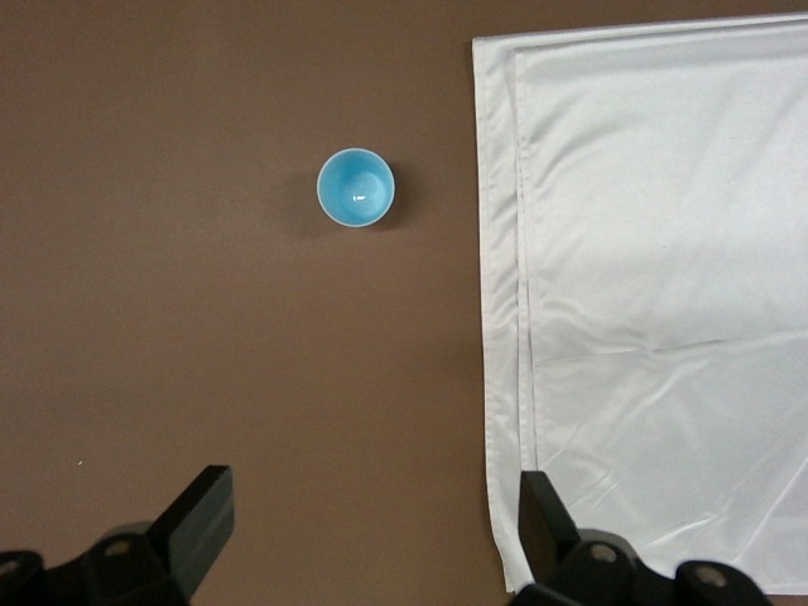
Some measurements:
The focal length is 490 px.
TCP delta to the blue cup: left by 0.05 m / up by 0.16 m / forward by 0.41 m
